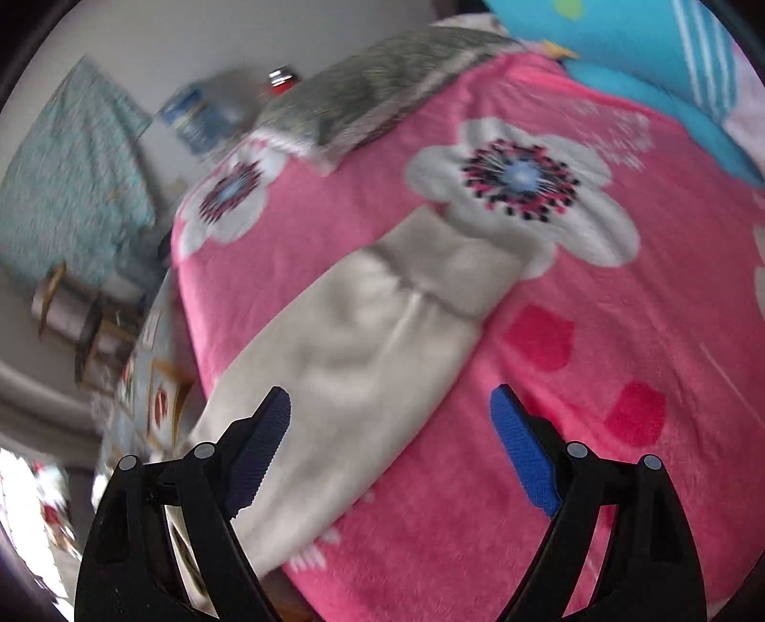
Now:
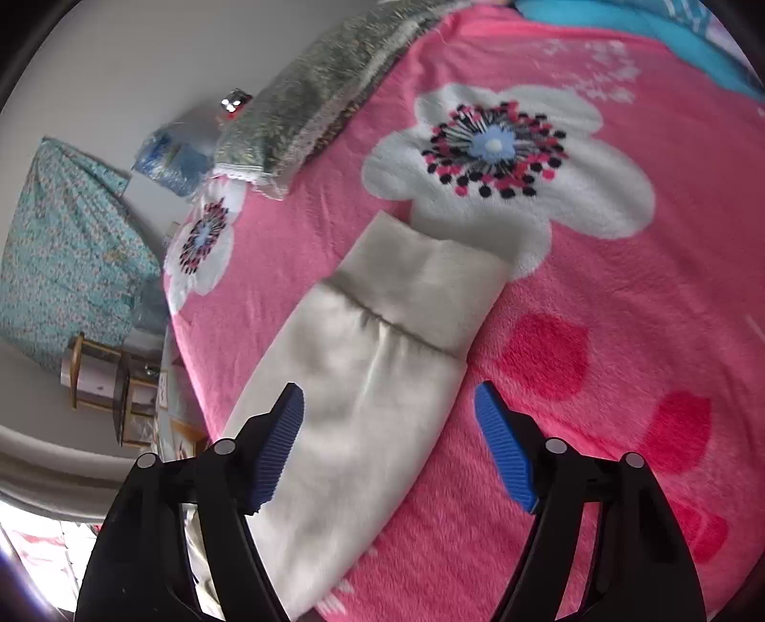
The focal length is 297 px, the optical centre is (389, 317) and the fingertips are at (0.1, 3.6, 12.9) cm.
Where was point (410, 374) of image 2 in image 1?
[436, 333]
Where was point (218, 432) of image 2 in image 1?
[216, 376]
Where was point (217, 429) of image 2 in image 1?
[215, 371]
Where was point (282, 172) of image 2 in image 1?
[330, 152]
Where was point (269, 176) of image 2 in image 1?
[318, 152]
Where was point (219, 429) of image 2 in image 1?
[218, 371]
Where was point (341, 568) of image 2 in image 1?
[333, 514]
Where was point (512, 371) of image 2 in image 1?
[515, 344]
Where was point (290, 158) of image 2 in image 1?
[340, 142]
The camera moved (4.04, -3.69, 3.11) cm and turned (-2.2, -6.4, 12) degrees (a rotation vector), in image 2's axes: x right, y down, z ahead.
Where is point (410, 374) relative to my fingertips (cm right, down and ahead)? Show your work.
Same point in image 1: (436, 333)
Lens distortion: small
Corrected for the turn = (436, 333) rotated by (2.2, 6.4, -12) degrees = (472, 308)
Parallax in y = 308 - 374 = -66 px
Pixels from centre = 308 - 317 = -9 px
Depth = (focal length * move down - pixels from centre * move ahead) / parallax = (297 * (-3.69) - (-9) * 3.11) / (-66) = (-1095.93 - (-27.99)) / (-66) = -1067.94 / (-66) = 16.2 cm
Right of the camera = (x - centre x) * depth / focal length = (410 - 389) * 16.2 / 297 = 1.1 cm
Down from the camera = (y - centre y) * depth / focal length = (374 - 317) * 16.2 / 297 = 3.1 cm
From the fingertips = (right, down, depth) - fingertips = (1.1, 3.1, 16.2) - (0.1, 3.6, 12.9) = (1.0, -0.5, 3.3) cm
Is that point where the fingertips would close? no
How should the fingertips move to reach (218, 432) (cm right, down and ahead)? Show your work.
Same point in image 1: (216, 376)
Lens distortion: too large to triangulate
Depth by eye ≈ 23.1 cm
Right of the camera ≈ -16.1 cm
Down from the camera ≈ 10.9 cm
From the fingertips = (right, down, depth) - fingertips = (-16.1, 10.9, 23.1) - (0.1, 3.6, 12.9) = (-16.2, 7.3, 10.2) cm
Is that point where the fingertips would close? no
